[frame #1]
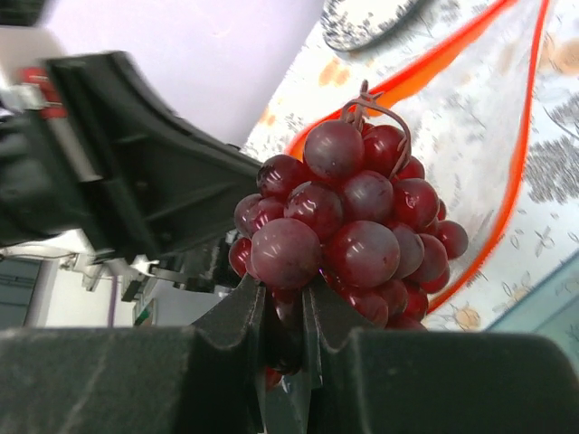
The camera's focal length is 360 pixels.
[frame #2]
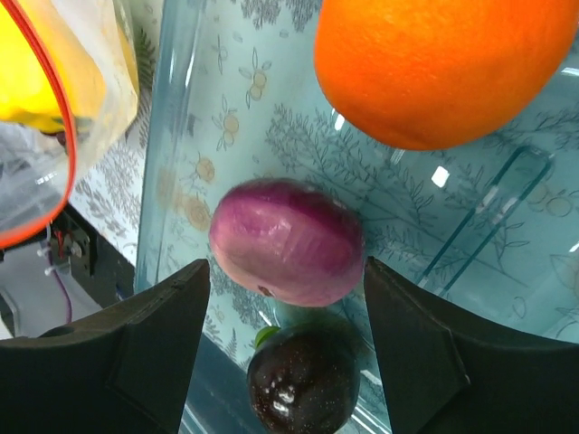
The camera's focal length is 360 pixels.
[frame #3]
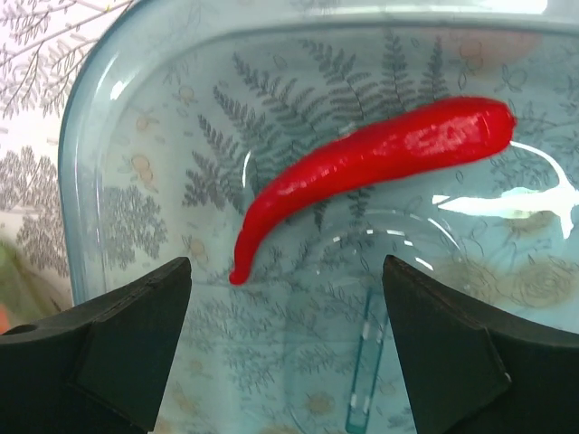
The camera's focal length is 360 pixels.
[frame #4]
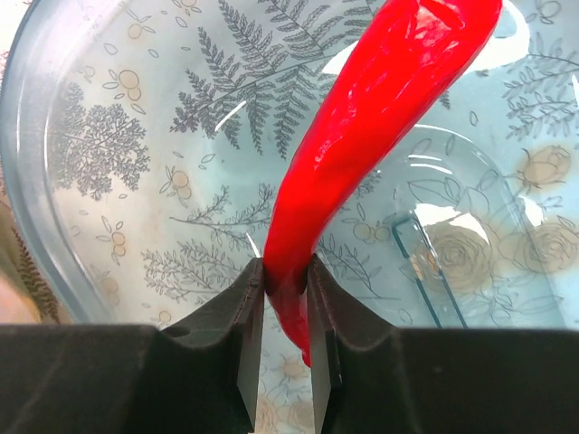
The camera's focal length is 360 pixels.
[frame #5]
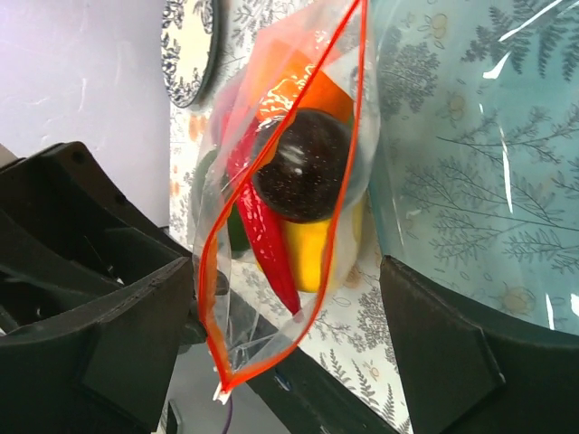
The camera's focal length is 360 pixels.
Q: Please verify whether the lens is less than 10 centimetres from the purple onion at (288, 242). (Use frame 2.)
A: no
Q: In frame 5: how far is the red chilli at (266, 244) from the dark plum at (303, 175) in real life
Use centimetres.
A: I'd say 5.8 centimetres.
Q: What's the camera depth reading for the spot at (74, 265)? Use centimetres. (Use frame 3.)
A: Roughly 24.6 centimetres.
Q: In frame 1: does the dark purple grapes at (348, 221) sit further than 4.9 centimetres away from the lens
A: yes
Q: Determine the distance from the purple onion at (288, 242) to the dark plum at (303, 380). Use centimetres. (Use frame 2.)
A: Straight line: 8.3 centimetres.
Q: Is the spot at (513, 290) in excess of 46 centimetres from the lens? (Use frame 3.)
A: no
